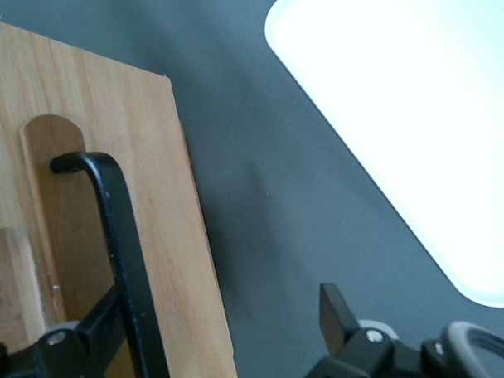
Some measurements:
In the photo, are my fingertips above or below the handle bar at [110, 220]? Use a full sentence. The fingertips appear below the handle bar at [110, 220] in the photo.
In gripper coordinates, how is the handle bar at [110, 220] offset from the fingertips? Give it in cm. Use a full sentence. My fingers reach the handle bar at [110, 220] once I move 4.4 centimeters to the left, 3.9 centimeters up and 2.1 centimeters back.
